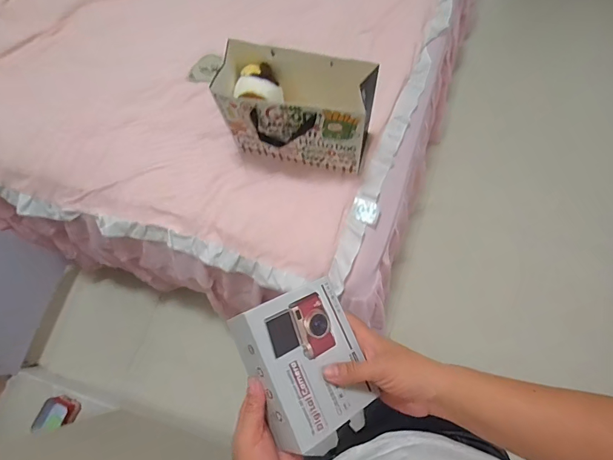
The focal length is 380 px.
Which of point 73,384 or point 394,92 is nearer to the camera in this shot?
point 394,92

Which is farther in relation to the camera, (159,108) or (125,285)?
(125,285)

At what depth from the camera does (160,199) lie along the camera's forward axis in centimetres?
90.7

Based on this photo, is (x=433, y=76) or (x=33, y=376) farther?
(x=33, y=376)

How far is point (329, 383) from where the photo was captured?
14.88 inches

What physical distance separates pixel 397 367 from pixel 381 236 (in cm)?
52.6

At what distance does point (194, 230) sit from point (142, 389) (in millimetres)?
635

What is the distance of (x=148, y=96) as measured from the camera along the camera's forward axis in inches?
37.77

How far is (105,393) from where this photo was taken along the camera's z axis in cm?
114.7

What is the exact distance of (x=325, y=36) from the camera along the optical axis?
1.027 meters

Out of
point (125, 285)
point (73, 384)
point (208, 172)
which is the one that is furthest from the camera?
point (125, 285)

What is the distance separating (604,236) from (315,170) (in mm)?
1403

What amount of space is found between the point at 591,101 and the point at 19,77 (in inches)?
79.76

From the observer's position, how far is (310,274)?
2.730 feet

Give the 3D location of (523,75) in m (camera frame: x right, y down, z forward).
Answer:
(1.036, -0.738, 1.822)

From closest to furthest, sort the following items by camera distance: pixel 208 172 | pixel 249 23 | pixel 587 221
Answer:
pixel 208 172 → pixel 249 23 → pixel 587 221

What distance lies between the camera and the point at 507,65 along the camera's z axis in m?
1.838

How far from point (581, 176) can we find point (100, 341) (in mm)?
1992

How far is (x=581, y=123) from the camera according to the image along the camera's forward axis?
1.649m

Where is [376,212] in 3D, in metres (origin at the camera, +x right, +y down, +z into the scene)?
(0.160, -0.041, 0.869)

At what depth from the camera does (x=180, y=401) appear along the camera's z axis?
1.209 metres

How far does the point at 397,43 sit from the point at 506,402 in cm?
92.9

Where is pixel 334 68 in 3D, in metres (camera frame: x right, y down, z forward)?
(0.054, -0.307, 0.724)
